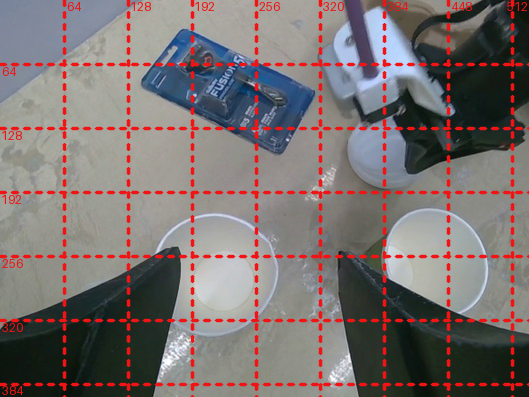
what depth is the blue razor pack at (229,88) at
I'd say 16.1 in.

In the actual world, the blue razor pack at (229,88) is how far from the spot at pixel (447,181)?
approx 11.3 in

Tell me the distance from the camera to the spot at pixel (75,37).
Around 17.2 in.

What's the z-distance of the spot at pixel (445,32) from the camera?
Roughly 15.1 in.

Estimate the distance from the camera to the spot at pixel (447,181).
16.4 in from the camera.

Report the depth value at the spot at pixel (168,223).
The camera is 15.1 in from the spot at pixel (168,223).

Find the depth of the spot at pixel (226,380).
The depth is 13.4 in.

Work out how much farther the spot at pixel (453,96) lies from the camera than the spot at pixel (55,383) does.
It's 5.8 in deeper.

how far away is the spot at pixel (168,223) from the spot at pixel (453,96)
~11.7 in

